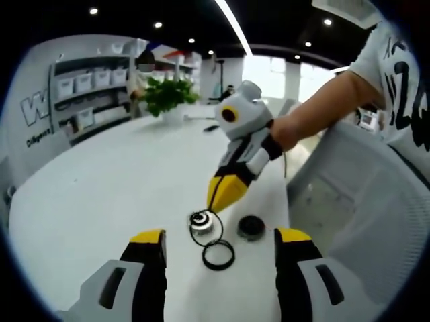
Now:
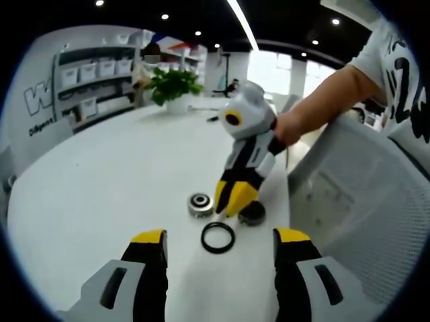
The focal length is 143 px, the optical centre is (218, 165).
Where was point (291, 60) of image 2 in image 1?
[284, 63]
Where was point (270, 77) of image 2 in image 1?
[265, 81]
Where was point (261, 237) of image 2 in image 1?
[261, 250]
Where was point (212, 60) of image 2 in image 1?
[207, 67]
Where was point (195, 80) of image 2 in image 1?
[190, 89]
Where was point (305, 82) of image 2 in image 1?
[300, 84]
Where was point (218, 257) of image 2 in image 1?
[219, 273]
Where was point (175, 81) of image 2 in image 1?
[170, 92]
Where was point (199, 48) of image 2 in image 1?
[193, 55]
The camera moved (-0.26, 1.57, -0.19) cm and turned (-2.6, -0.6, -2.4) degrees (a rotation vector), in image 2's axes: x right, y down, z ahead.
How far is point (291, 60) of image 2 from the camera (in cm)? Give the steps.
Same point in image 1: (284, 63)
Lens distortion: too large to triangulate
Estimated depth: about 354.9 cm
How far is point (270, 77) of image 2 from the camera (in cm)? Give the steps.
Same point in image 1: (265, 81)
Lens distortion: too large to triangulate
Estimated depth: about 399.3 cm
